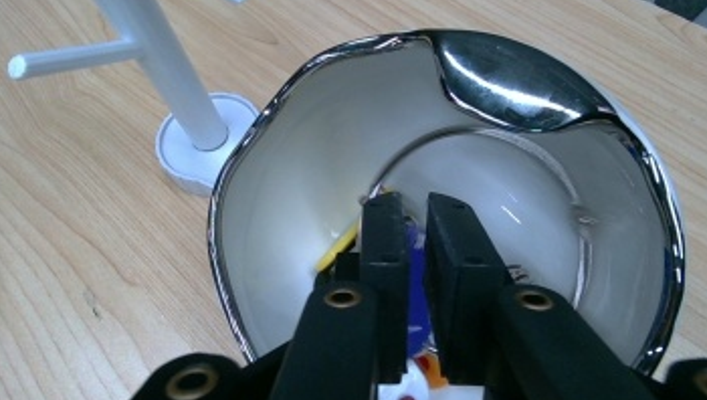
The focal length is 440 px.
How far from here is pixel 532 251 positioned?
15.8cm

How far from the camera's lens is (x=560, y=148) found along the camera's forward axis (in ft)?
0.45

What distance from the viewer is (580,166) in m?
0.13

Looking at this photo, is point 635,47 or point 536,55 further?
point 635,47

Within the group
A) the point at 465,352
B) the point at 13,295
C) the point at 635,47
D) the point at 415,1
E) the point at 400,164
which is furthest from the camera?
the point at 415,1

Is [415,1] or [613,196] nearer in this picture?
[613,196]

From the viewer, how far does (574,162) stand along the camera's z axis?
5.22 inches

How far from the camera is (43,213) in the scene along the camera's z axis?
0.25 meters

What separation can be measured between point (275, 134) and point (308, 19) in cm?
18.0

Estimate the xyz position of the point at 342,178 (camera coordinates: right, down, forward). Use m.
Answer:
(-0.004, -0.008, 0.170)

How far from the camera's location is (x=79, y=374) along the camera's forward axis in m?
0.20

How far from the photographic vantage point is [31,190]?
0.26 m

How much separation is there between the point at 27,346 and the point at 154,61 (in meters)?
0.15

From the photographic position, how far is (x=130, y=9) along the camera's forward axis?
0.542 ft

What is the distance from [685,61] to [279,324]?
270mm

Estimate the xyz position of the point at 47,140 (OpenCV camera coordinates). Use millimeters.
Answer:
(-183, -35, 273)

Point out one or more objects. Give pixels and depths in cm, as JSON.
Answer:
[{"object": "shiny bowl", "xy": [253, 164], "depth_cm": 14.4}]

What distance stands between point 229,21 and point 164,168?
0.413 feet
